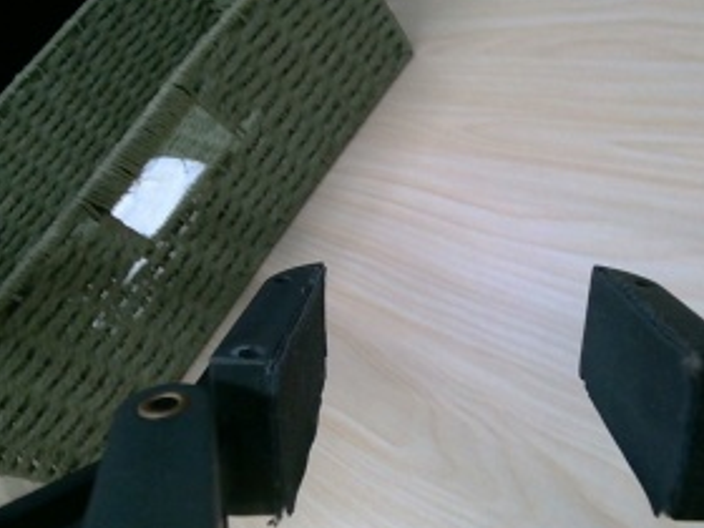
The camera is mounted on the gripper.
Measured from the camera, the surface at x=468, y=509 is 9.1 in away.
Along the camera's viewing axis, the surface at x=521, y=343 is 10.1 in out.
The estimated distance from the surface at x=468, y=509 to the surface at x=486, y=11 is 13.6 in.
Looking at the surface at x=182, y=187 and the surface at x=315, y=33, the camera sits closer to the surface at x=315, y=33.
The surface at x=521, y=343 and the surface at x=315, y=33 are 9.5 in apart.
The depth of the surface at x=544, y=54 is 13.6 in.
